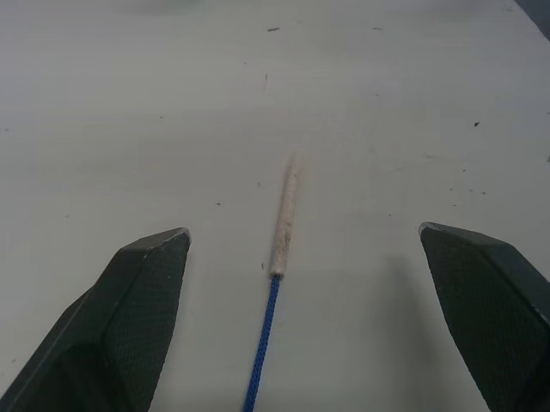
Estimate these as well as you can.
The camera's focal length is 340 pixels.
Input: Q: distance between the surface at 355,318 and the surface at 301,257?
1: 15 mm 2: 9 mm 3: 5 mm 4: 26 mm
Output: 4
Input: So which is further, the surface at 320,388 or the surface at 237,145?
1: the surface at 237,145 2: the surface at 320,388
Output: 1
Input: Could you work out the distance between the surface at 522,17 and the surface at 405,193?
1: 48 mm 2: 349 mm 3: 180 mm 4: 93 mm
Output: 3
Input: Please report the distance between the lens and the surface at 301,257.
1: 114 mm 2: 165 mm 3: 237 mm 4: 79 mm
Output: 1
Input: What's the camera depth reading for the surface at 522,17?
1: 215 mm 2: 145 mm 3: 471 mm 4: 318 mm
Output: 1
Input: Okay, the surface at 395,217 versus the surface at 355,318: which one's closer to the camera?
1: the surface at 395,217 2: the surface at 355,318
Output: 2
